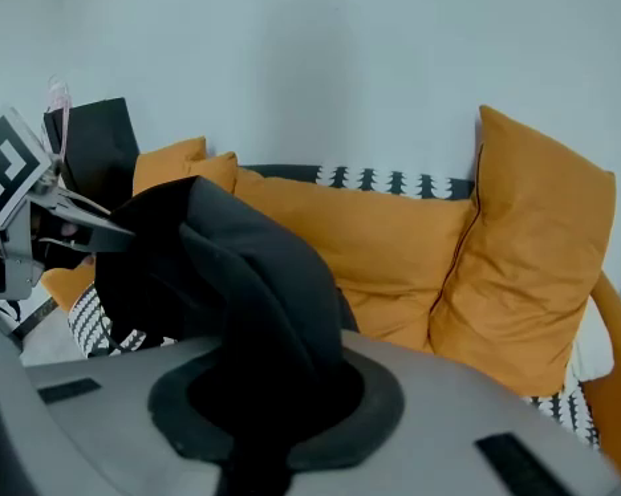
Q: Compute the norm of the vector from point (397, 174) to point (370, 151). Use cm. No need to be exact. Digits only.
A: 8
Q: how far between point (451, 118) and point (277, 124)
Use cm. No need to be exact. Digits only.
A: 42
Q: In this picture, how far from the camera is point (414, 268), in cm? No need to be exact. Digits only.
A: 34
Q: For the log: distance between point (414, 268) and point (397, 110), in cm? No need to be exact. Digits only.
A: 33
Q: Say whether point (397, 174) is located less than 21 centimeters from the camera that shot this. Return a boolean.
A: False
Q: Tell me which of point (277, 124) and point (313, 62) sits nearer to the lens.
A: point (313, 62)
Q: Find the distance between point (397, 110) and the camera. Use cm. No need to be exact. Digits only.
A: 36
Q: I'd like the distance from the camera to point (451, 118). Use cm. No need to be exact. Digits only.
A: 33
